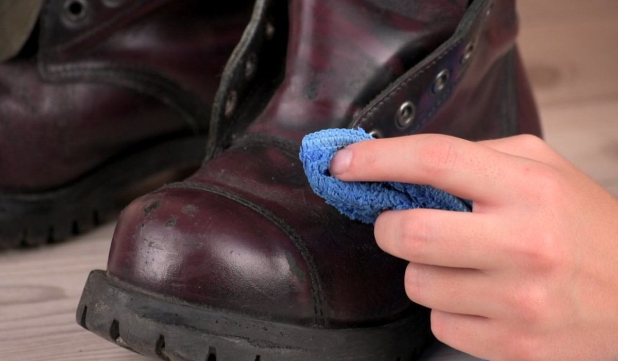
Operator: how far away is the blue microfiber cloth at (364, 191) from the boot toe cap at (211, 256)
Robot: 7.5 centimetres
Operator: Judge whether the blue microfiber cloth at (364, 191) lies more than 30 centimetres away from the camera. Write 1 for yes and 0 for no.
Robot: 1
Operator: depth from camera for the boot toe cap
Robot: 59.5 centimetres
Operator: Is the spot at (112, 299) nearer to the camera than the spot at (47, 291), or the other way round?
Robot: the spot at (112, 299)
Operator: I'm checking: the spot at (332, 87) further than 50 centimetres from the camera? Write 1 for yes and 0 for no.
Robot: 1
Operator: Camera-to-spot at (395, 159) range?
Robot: 56.3 centimetres
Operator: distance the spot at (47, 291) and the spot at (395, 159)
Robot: 26.1 centimetres
